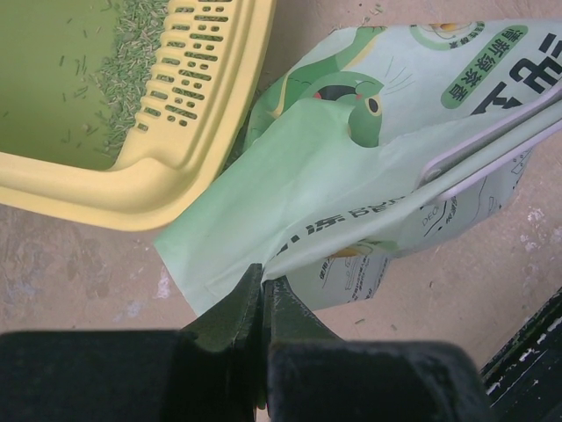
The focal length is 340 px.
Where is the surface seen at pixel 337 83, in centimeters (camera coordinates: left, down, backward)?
(-3.1, -7.9, -20.5)

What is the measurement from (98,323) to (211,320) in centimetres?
30.1

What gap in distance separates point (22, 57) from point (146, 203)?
10.21 inches

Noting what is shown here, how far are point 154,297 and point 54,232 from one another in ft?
0.401

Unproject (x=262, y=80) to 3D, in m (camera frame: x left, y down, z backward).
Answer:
(0.021, -0.121, -0.310)

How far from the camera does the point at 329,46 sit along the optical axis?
211 millimetres

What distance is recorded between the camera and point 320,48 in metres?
0.215

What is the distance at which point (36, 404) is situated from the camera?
0.029 m

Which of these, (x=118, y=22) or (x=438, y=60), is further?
(x=118, y=22)

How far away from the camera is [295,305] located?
96 mm

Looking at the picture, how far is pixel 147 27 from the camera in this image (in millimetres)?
313

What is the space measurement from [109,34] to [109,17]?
18 millimetres

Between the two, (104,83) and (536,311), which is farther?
(104,83)

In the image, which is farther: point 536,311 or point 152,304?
point 152,304

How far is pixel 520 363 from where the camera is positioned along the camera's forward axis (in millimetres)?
273

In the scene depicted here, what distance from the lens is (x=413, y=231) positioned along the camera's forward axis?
140 millimetres

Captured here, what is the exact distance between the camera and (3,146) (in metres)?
0.338

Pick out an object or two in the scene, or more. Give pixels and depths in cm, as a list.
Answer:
- granules (123, 70): 32.0 cm
- bag (290, 176): 16.4 cm
